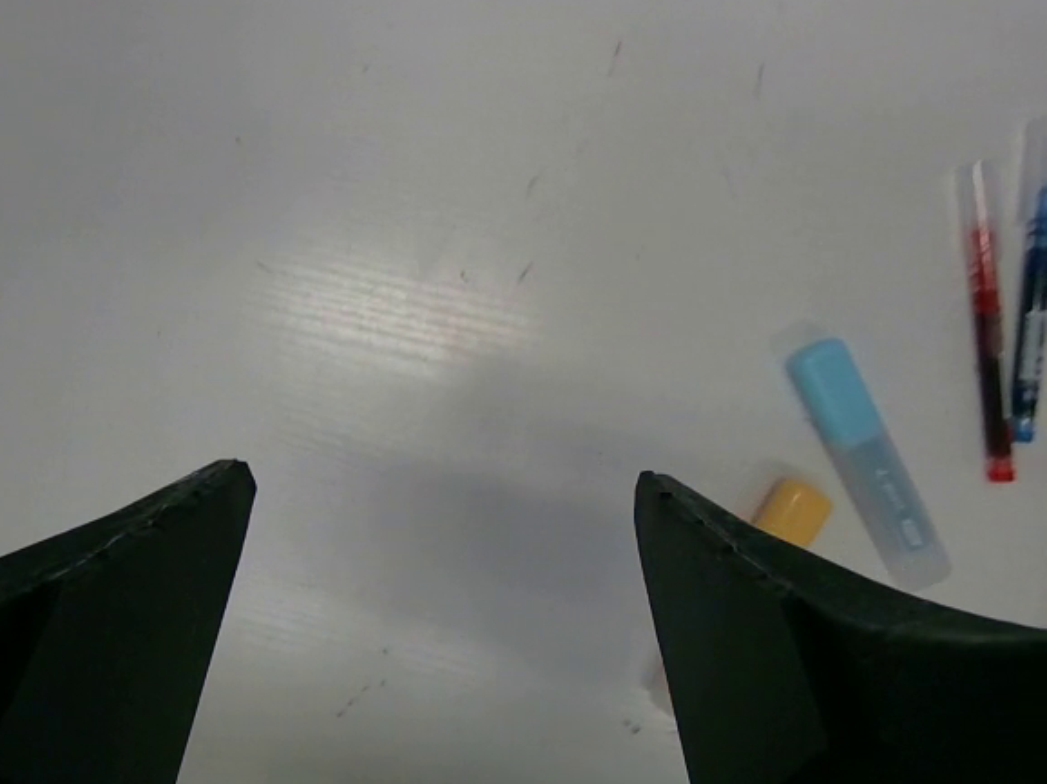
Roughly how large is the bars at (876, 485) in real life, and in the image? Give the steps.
Physical size ≈ 12.3 cm
Edge pixels: (808, 342), (926, 587)
Size in the image = √((926 - 808)² + (587 - 342)²) = 272 px
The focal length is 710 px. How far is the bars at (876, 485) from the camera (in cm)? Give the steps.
Depth = focal length · physical size / size in the image = 710 · 12.3 / 272 = 32.1 cm
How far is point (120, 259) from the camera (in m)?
0.32
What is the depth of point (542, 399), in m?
0.32
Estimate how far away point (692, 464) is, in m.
0.32
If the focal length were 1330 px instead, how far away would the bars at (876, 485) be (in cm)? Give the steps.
Depth = focal length · physical size / size in the image = 1330 · 12.3 / 272 = 60.1 cm
